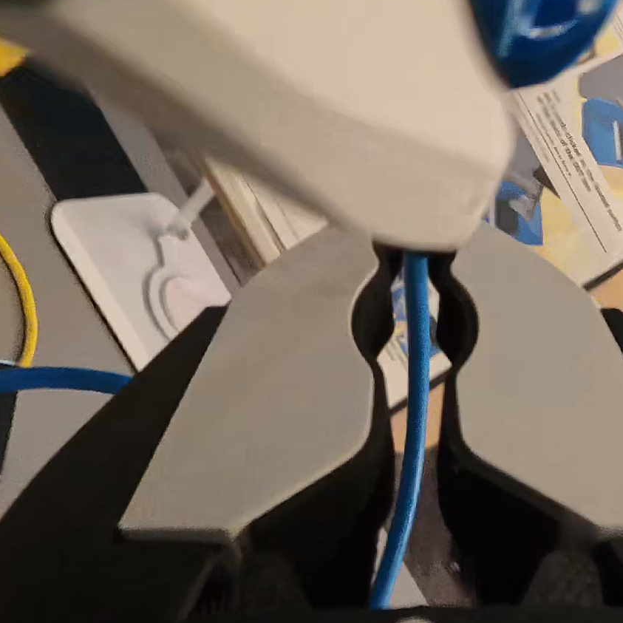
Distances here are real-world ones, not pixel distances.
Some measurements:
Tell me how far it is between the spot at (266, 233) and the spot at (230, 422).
About 328mm.
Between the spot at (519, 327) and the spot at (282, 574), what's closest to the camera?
The spot at (282, 574).
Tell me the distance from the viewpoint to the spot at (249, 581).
About 65mm.
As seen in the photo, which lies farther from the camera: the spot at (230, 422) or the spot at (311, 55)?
The spot at (230, 422).
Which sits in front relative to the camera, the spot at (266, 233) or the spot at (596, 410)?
The spot at (596, 410).
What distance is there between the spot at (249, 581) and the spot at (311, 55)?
About 51mm.
